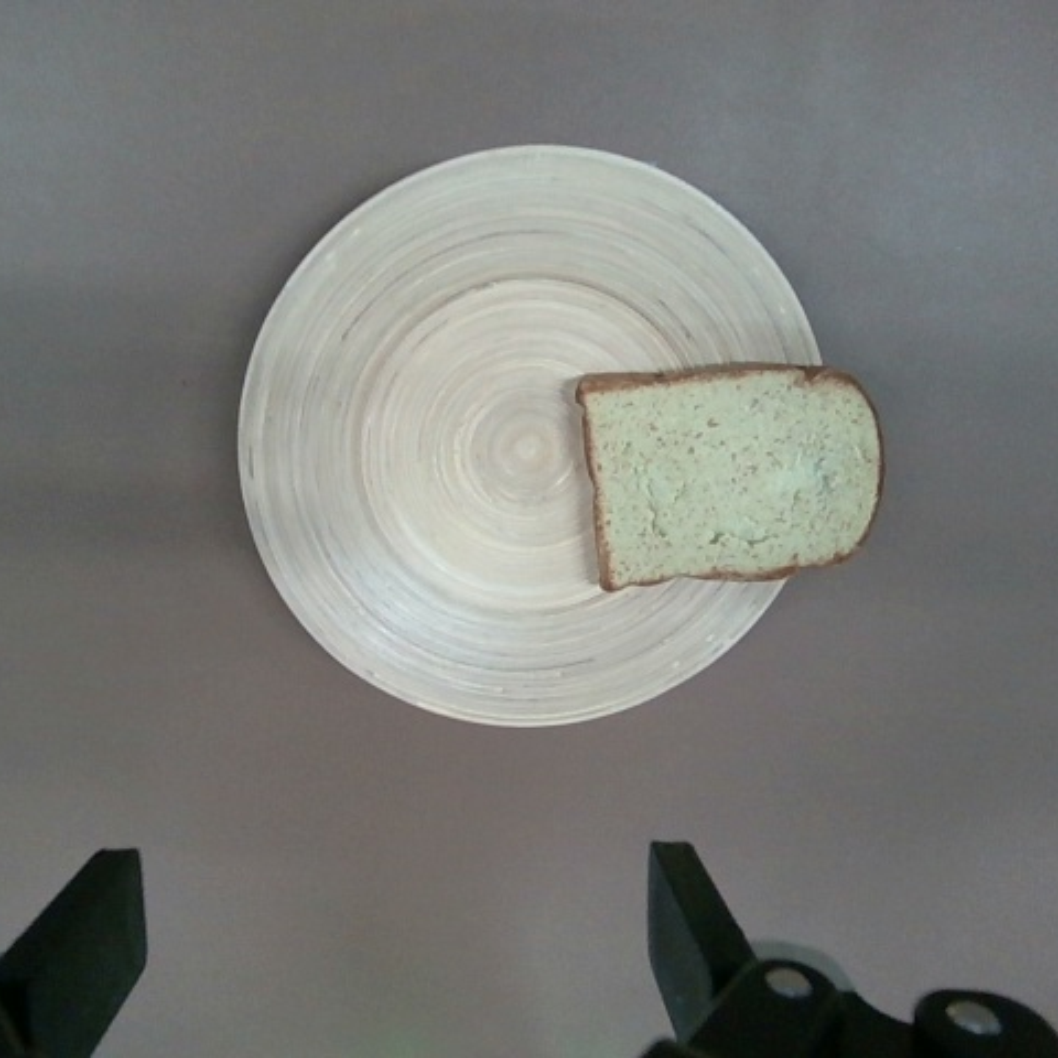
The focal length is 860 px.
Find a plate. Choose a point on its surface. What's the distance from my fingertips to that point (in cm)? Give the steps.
Where the fingertips would meet: pixel (400, 861), depth ≈ 16.4 cm
Plate: pixel (448, 441), depth ≈ 46.2 cm
Forward = object depth − fingertip depth = 46.2 − 16.4 = 29.8 cm
Right of the fingertips ≈ 0.7 cm
Down from the fingertips ≈ -11.4 cm
Total distance = √(forward² + right² + down²) = √(29.8² + 0.7² + (-11.4)²) = 31.9 cm
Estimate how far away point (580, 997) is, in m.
0.61
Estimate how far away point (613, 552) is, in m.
0.46
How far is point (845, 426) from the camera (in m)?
0.41
